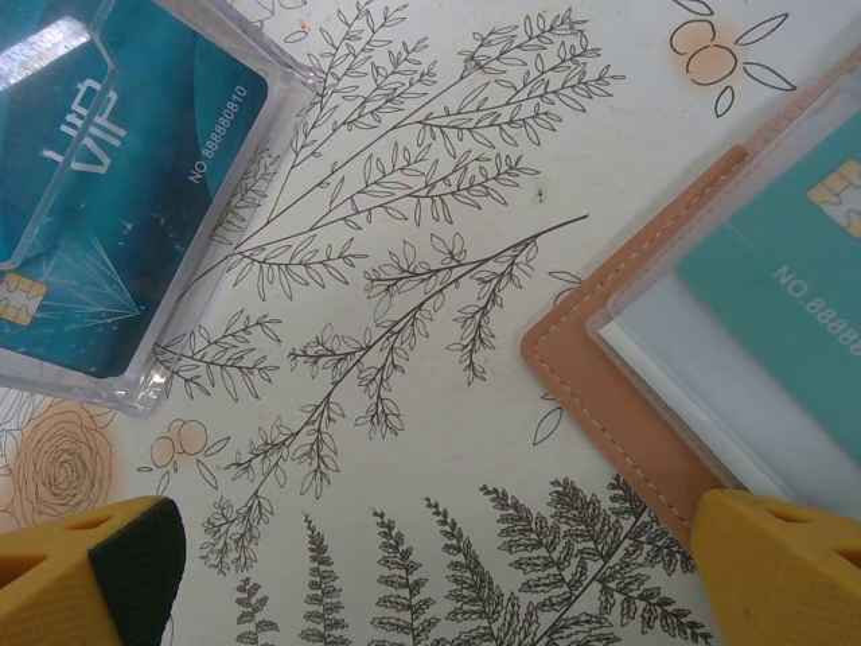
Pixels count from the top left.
If this photo were rotated 90 degrees counterclockwise, would the blue credit card at x=156, y=108 be below or above the teal credit card at x=775, y=272? below
Which side should I shove the teal credit card at x=775, y=272 from, left or right, so it slides out of the frame across the more distant side edge? right
Which way, right or left, is the wrong direction to pan the camera to centre the blue credit card at x=156, y=108? right
